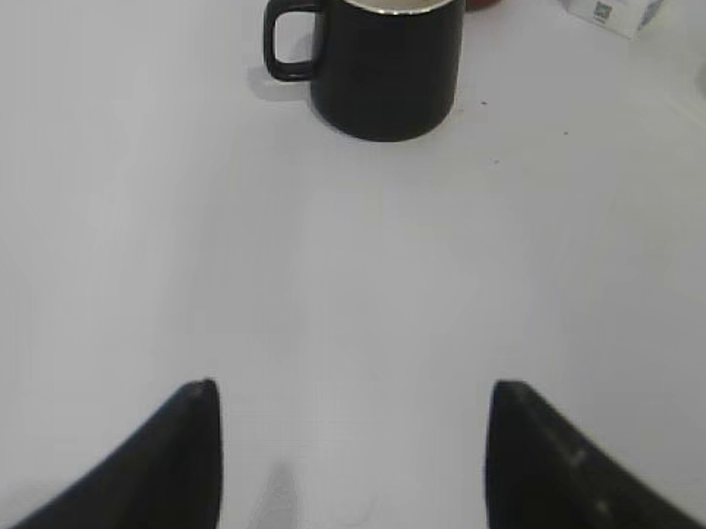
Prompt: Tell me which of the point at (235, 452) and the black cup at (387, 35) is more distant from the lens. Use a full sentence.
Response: Given the point at (235, 452) and the black cup at (387, 35), the farther one from the lens is the black cup at (387, 35).

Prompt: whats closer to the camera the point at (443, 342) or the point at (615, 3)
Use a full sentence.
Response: Of the point at (443, 342) and the point at (615, 3), the camera is closer to the point at (443, 342).

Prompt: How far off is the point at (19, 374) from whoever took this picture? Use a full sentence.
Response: The camera depth at the point at (19, 374) is 313 millimeters.

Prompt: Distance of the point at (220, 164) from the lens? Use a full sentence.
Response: The camera is separated from the point at (220, 164) by 404 millimeters.

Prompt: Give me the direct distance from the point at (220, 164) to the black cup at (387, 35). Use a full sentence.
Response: The point at (220, 164) and the black cup at (387, 35) sit about 116 millimeters from each other.

